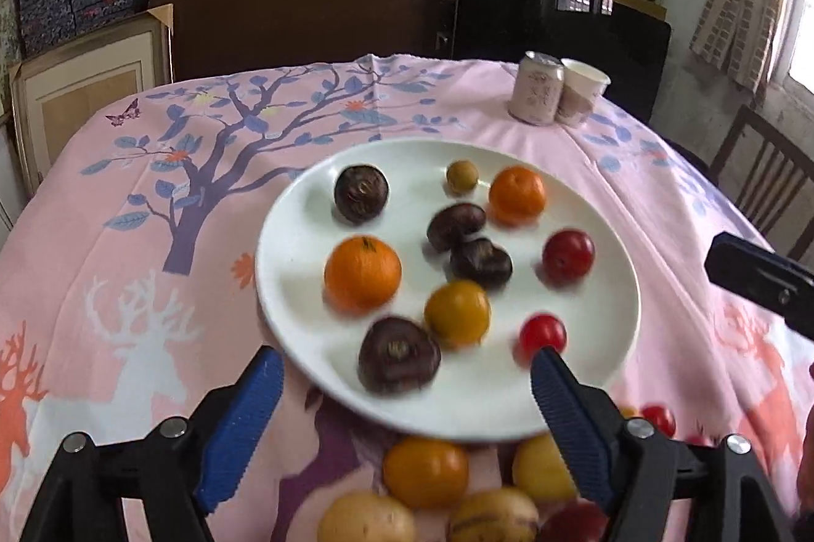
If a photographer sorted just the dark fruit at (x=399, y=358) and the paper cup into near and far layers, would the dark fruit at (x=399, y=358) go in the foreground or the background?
The foreground.
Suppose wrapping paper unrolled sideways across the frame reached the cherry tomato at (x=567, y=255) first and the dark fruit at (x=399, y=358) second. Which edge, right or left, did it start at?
Right.
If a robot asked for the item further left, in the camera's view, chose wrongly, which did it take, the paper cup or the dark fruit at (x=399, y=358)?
The paper cup.
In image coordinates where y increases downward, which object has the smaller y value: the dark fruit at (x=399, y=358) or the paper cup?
The paper cup.
